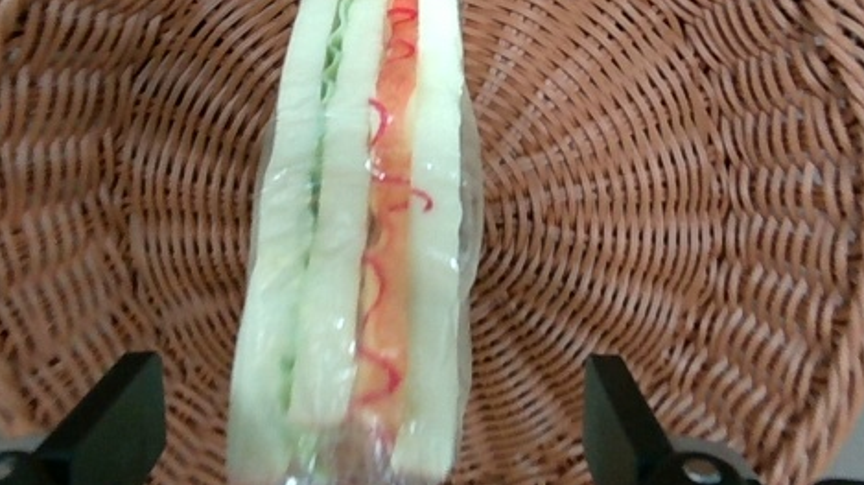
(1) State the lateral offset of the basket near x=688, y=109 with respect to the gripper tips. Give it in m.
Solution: Right by 0.101 meters.
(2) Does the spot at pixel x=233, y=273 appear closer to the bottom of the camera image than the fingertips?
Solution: No.
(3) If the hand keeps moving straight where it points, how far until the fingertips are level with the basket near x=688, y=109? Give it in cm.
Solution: 9.2 centimeters.
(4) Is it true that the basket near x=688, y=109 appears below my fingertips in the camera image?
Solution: No.
